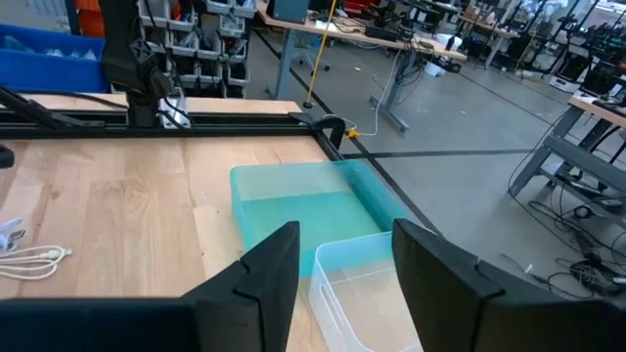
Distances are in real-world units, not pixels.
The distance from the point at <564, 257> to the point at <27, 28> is 387 centimeters.
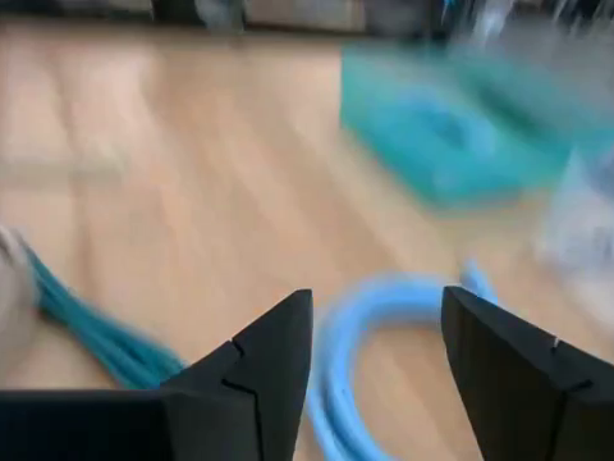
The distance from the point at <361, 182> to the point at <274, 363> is 31 centimeters.
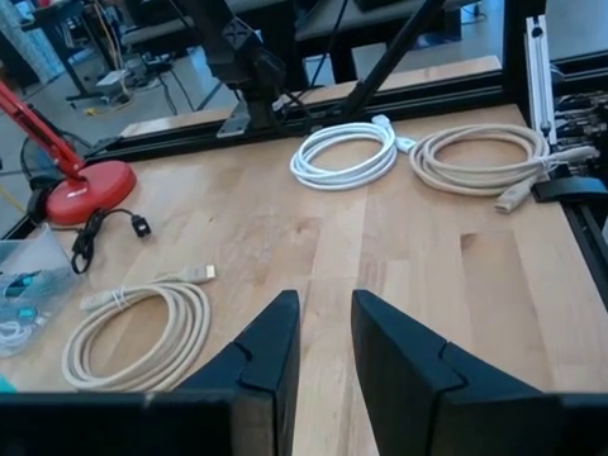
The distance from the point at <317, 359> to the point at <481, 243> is 19 centimeters.
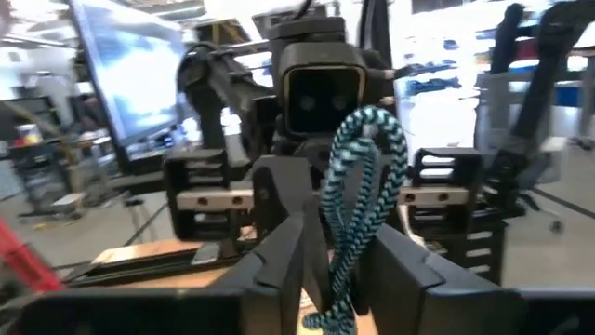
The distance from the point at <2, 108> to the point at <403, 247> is 496 centimeters.
